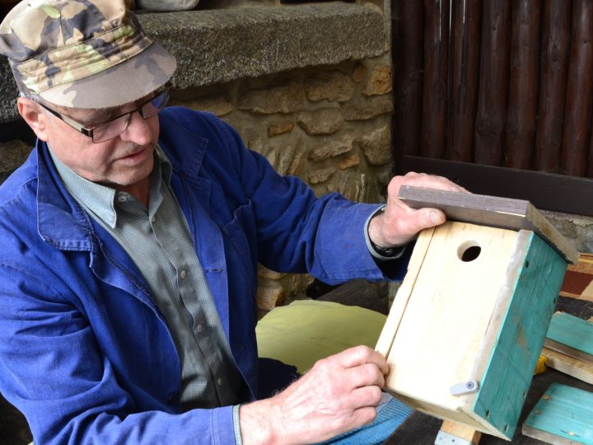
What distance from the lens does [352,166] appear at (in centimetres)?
364

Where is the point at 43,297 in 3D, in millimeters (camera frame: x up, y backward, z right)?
(-144, -1464, -484)

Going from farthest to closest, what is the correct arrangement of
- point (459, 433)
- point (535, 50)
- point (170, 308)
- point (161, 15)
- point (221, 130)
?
point (535, 50) → point (161, 15) → point (221, 130) → point (170, 308) → point (459, 433)

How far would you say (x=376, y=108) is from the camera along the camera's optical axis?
12.3 ft

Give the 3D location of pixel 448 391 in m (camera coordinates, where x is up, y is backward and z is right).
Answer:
(-0.28, -1.24, 0.25)

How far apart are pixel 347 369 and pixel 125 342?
1.75 ft

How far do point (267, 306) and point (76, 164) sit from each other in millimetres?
1762

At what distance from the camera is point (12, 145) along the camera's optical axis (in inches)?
86.2

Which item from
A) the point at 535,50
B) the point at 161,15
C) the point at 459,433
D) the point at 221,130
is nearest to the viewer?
the point at 459,433

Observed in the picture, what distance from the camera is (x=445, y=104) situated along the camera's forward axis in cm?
375

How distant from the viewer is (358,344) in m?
2.45

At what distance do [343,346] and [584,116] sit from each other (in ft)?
5.55

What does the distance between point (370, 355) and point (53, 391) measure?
0.59 m

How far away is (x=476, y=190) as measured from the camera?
12.3 ft

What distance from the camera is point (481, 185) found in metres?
3.71

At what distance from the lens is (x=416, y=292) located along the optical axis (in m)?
1.38

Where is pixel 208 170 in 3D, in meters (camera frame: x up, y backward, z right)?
(0.13, -1.88, -0.22)

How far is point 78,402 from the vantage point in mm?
1394

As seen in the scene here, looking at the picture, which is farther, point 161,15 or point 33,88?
point 161,15

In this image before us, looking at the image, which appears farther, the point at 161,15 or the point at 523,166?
the point at 523,166

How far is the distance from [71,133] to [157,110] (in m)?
0.18

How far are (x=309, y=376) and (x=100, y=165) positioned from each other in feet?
2.03

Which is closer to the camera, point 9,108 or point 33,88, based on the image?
point 33,88
